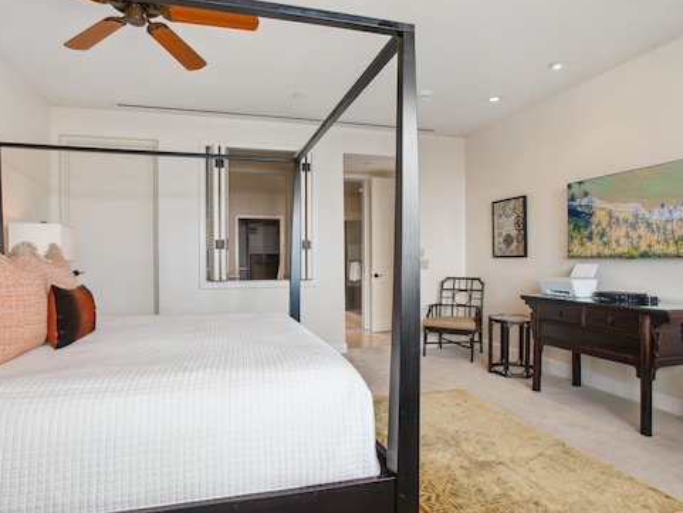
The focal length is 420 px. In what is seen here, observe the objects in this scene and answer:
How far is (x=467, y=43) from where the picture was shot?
114 inches

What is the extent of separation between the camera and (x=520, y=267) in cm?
429

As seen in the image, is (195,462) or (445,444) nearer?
(195,462)

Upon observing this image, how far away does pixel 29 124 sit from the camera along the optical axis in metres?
3.51

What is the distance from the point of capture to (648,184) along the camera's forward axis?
2.99 m

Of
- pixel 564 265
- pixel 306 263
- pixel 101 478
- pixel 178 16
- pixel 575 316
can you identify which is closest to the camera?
pixel 101 478

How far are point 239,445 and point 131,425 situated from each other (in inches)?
11.7

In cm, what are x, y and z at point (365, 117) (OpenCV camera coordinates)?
(26, -149, 443)

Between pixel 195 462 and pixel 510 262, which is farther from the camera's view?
pixel 510 262

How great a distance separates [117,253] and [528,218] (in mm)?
4125

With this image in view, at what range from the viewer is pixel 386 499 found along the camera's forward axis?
129 centimetres

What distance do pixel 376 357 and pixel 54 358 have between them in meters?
3.38

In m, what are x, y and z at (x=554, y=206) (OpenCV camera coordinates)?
(1.98, -0.46, 3.87)

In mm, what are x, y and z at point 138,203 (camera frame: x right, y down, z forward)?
(-2060, -535, 4232)

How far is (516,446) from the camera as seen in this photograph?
7.71 ft

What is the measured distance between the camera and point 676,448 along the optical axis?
7.69 feet

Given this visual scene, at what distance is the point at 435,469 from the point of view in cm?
209

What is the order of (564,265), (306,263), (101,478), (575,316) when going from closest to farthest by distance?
(101,478) < (575,316) < (564,265) < (306,263)

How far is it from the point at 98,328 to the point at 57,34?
2033 millimetres

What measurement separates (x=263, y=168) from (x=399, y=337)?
4.71m

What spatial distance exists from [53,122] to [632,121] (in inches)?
198

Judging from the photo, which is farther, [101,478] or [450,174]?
[450,174]

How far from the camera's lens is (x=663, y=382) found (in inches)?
116
